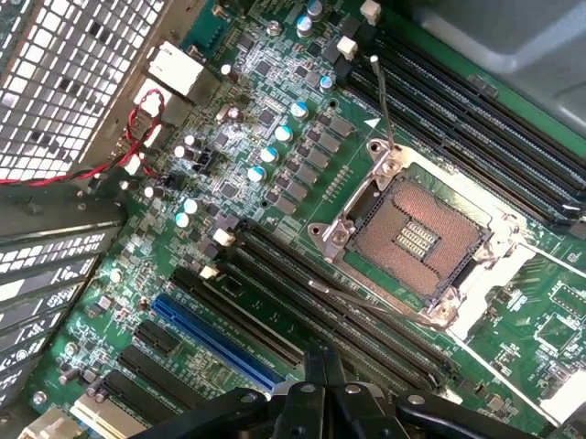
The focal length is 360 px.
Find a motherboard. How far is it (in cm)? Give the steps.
Position in the image: (302, 223)
Endpoints: (129, 219), (579, 219)
Span in the image = 579 - 129 = 450 px
Actual span ≈ 24.4 cm
Depth = focal length · actual span / span in the image = 360 · 24.4 / 450 = 19.5 cm
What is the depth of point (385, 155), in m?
0.19
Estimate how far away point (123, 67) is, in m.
0.17
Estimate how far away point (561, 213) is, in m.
0.18
